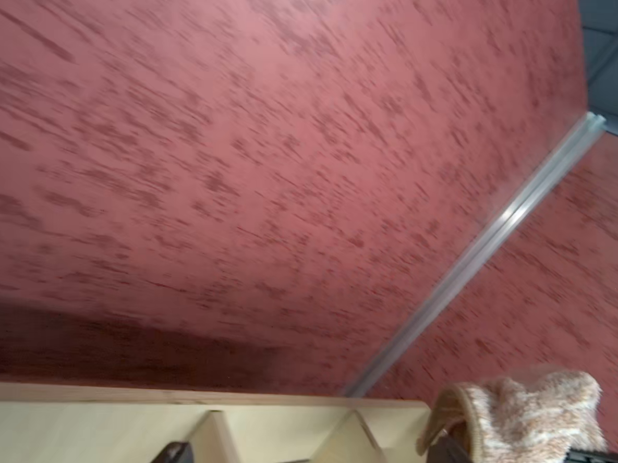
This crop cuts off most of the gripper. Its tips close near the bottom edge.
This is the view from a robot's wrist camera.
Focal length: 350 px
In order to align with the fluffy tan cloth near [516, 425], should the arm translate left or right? Right
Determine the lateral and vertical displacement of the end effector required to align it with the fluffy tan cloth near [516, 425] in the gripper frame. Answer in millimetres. Right 135 mm; down 107 mm
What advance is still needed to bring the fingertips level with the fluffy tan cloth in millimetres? Roughly 95 mm
